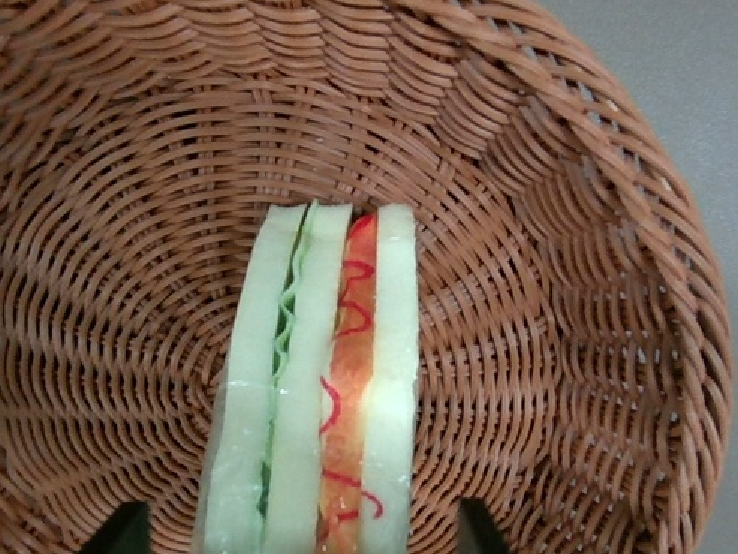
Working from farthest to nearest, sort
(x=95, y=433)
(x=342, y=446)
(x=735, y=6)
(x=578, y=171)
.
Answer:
(x=95, y=433)
(x=735, y=6)
(x=578, y=171)
(x=342, y=446)

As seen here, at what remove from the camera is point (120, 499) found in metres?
0.218

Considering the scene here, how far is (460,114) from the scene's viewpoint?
0.565ft

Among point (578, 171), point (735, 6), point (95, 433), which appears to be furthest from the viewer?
point (95, 433)

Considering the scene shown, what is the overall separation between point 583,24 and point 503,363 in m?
0.115

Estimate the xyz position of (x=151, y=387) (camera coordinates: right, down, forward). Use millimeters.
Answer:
(-77, 39, 207)

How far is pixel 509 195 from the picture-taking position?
18.5 centimetres

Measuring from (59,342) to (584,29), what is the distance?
207 mm

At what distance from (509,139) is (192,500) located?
170 mm

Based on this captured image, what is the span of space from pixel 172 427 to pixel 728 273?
0.684 feet

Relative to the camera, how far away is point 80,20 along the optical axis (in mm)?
162

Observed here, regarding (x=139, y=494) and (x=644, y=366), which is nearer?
(x=644, y=366)

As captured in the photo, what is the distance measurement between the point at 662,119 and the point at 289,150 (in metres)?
0.125

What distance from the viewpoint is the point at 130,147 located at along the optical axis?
0.187 meters

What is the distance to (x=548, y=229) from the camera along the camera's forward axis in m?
0.184

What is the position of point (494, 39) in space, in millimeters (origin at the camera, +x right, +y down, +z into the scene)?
(33, -61, 149)

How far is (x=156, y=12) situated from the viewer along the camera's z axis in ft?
0.533

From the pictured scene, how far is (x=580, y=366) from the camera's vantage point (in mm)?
195

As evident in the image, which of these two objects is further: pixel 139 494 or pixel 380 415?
pixel 139 494

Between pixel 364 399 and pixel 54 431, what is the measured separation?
0.139 metres

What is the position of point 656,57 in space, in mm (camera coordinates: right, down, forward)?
(95, -72, 188)

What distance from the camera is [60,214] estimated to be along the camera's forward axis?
192 millimetres
